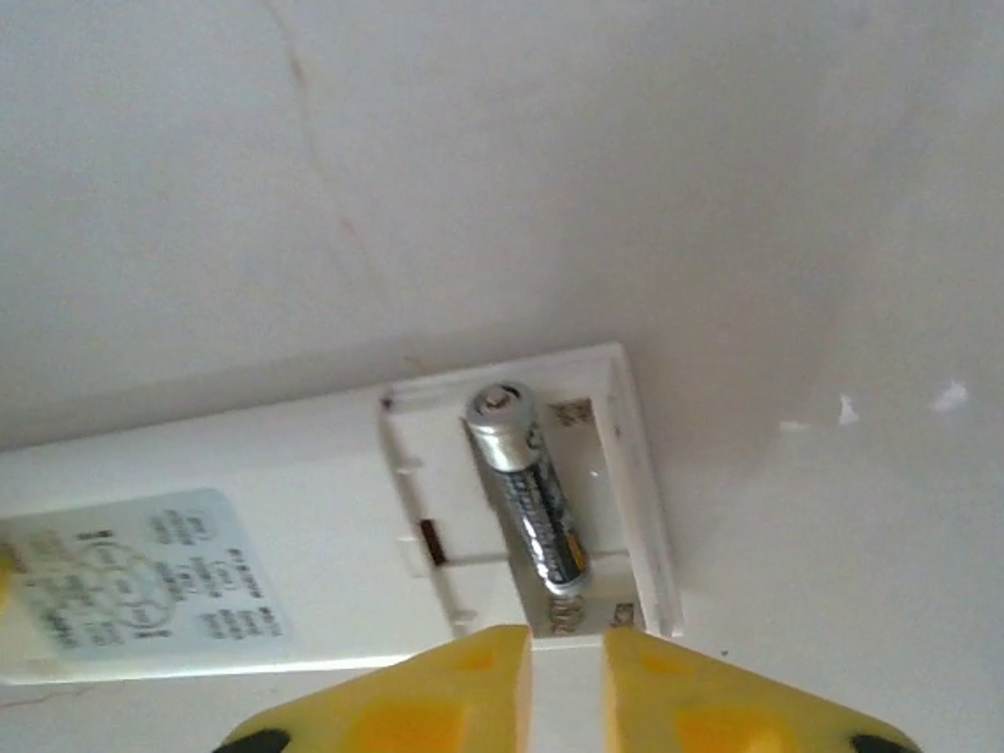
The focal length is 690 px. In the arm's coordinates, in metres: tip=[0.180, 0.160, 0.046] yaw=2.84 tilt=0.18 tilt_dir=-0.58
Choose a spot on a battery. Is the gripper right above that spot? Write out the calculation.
Battery: pixel (501, 416)
Where the gripper would land: (591, 564)
Offset right in the image ≈ -0.013 m
Offset up in the image ≈ 0.028 m
Image right, in the arm's axes = (cos(yaw), sin(yaw)) = (cos(2.84), sin(2.84)) = (-0.955, 0.297)
Image up, in the arm's axes = (-sin(yaw), cos(yaw)) = (-0.297, -0.955)
Move = offset right * image right + offset up * image up = -0.013 * (-0.955, 0.297) + 0.028 * (-0.297, -0.955) = (0.004, -0.031) m
New position = tip + move = (0.180, 0.160) + (0.004, -0.031) = (0.184, 0.129) m
Length of the move = sqrt(0.004^2 + (-0.031)^2) = 0.031 m
Lined up (within 0.02 m)? 0.031 >= 0.02, so no
